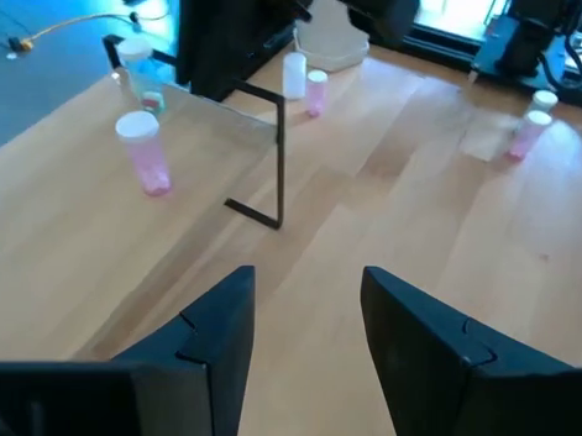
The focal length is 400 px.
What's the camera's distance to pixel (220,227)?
47.0 centimeters.
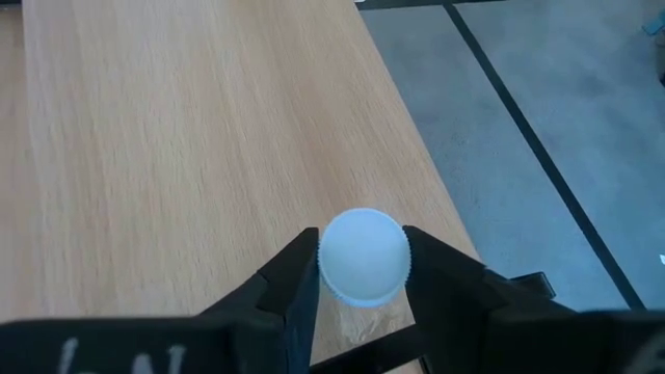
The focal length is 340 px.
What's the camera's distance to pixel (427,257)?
8.3 centimeters.
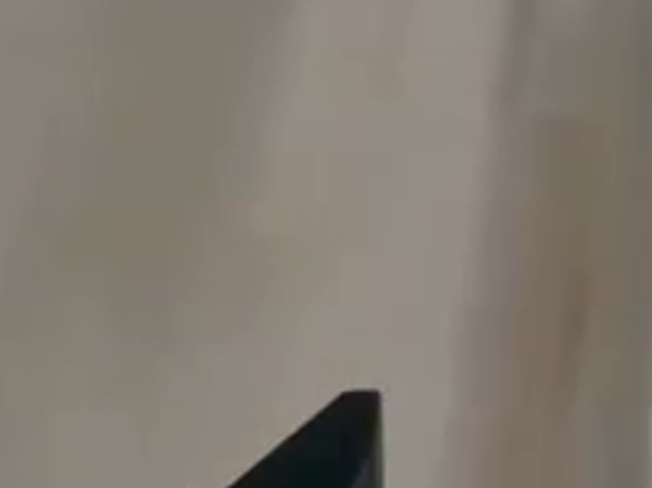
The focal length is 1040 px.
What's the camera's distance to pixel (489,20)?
49.2 centimeters.
